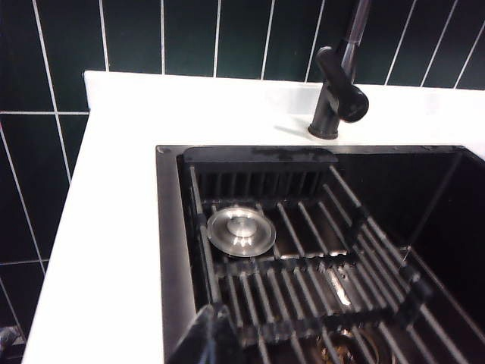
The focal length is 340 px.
Does the dark slatted rack @ 297,296 lie on the left-hand or right-hand side of the gripper?
Options: left | right
right
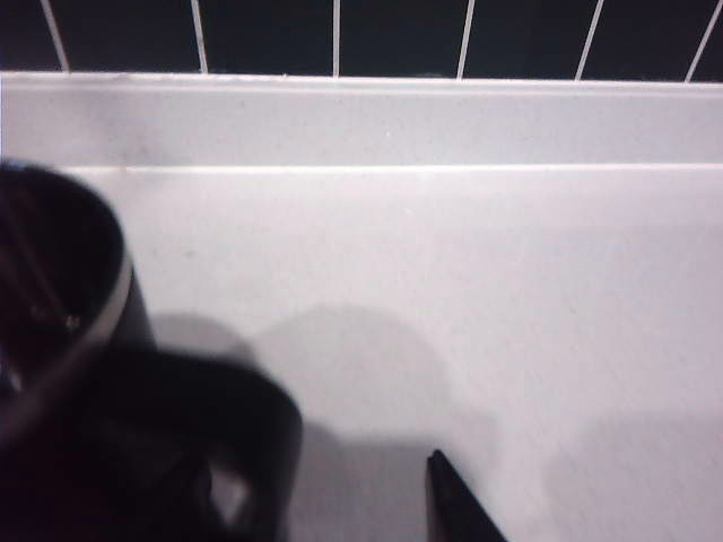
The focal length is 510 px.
Does the matte black mug @ 119,429 lie on the left-hand or right-hand side of the gripper?
Options: right | left
left
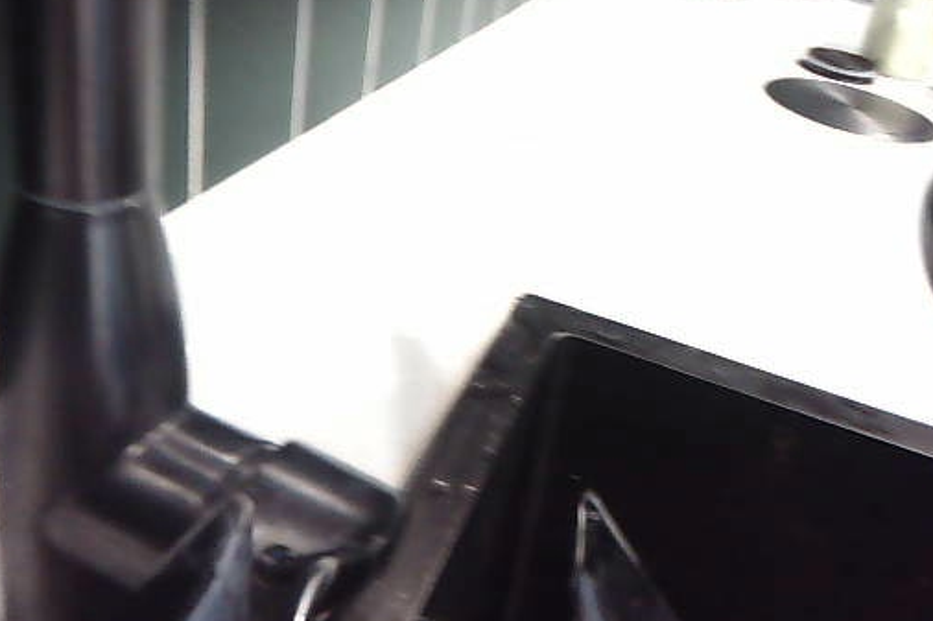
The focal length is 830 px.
Does the faucet @ 150,516 lie on the left-hand or right-hand side of the gripper?
Options: left | right
left
